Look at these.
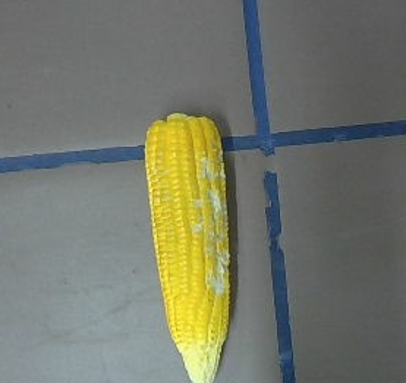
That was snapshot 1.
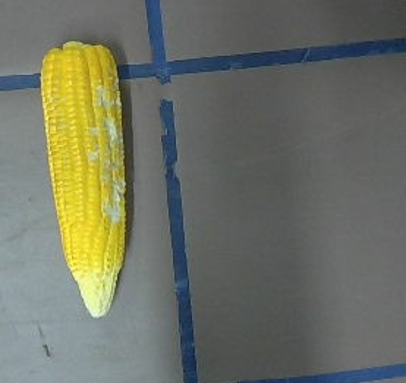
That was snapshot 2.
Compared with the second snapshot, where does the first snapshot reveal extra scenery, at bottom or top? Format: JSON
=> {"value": "top"}
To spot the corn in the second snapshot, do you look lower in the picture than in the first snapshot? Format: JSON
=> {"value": "no"}
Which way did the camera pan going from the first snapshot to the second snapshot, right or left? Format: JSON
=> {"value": "right"}
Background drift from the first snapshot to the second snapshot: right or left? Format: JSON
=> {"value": "left"}
